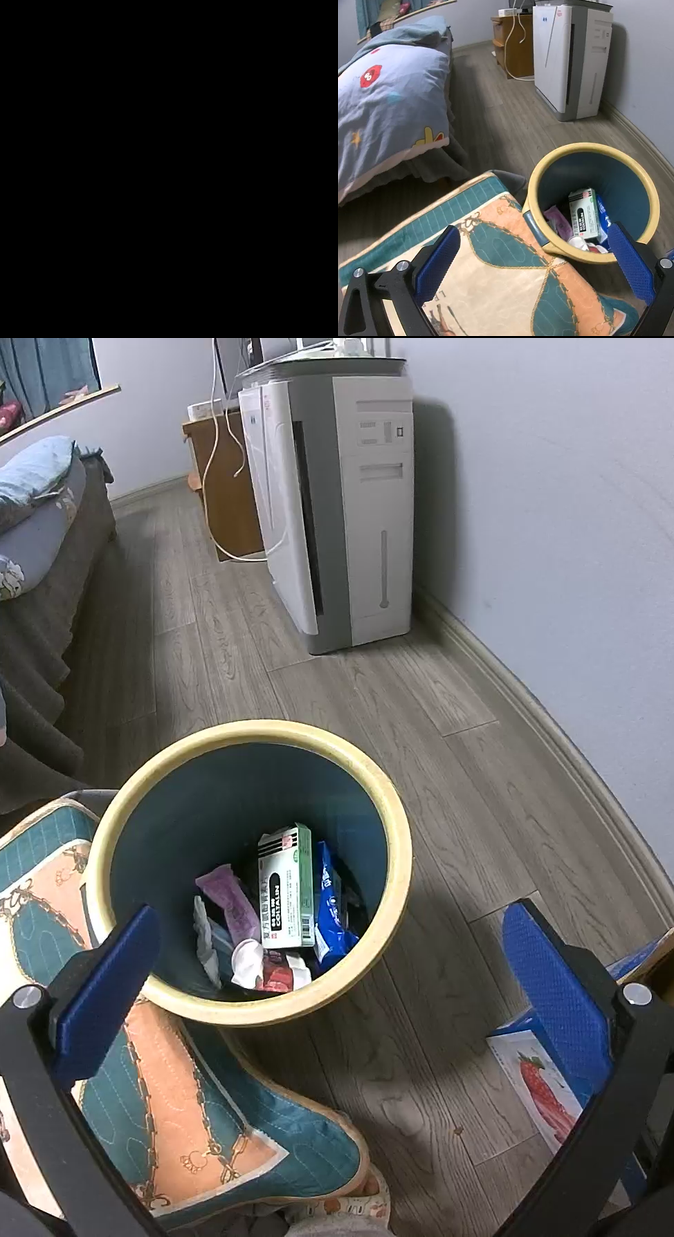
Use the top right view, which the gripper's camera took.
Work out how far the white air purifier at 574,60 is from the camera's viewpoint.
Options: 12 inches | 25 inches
25 inches
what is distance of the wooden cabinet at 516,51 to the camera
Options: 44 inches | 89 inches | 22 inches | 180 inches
44 inches
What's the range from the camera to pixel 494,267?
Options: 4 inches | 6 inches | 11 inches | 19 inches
11 inches
